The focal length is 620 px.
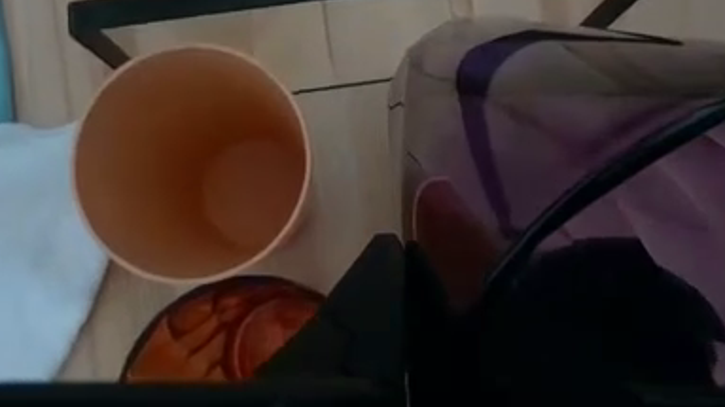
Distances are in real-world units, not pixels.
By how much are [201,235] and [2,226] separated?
0.135m

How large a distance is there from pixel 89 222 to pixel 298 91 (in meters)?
0.197

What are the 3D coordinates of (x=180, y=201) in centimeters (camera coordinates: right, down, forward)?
(-8.3, -0.1, 28.1)

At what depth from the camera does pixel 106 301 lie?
1.187 feet

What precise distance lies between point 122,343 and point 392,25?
0.815 feet

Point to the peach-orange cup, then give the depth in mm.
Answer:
(194,161), 295 mm

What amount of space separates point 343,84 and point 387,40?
0.039 metres

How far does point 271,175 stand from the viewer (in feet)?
1.063

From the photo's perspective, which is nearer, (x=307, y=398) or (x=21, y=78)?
(x=307, y=398)

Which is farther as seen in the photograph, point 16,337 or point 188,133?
point 16,337

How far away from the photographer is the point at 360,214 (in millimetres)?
364

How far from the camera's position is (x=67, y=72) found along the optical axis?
371 mm

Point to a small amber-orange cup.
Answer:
(218, 337)

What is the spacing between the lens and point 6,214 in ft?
1.091

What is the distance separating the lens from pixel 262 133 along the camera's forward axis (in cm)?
31.4

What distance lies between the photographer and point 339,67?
0.372m

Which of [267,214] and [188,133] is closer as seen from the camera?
[188,133]

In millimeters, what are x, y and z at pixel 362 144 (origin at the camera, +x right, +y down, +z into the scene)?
(0, -36, 367)

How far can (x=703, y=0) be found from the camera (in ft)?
1.236
